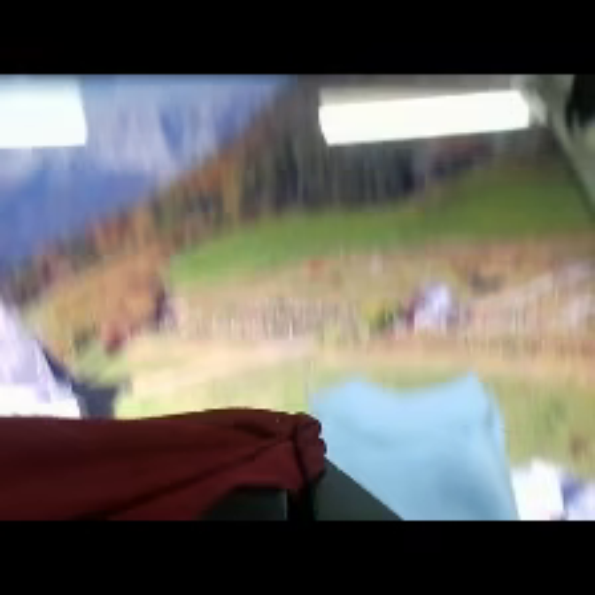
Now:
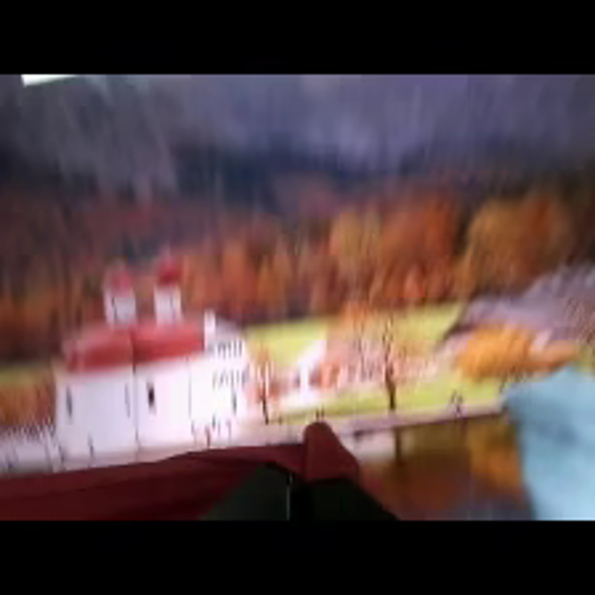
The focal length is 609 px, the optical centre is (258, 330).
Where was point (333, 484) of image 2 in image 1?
on the gripper
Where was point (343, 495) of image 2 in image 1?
on the gripper
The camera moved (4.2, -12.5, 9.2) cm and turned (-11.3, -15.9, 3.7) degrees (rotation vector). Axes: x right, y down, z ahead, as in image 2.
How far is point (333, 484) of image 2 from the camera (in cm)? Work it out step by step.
Match in image 1: it moves with the camera, so can't triangulate
Estimated depth ≈ 16.0 cm
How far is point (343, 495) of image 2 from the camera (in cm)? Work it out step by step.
Match in image 1: it moves with the camera, so can't triangulate
Estimated depth ≈ 15.2 cm
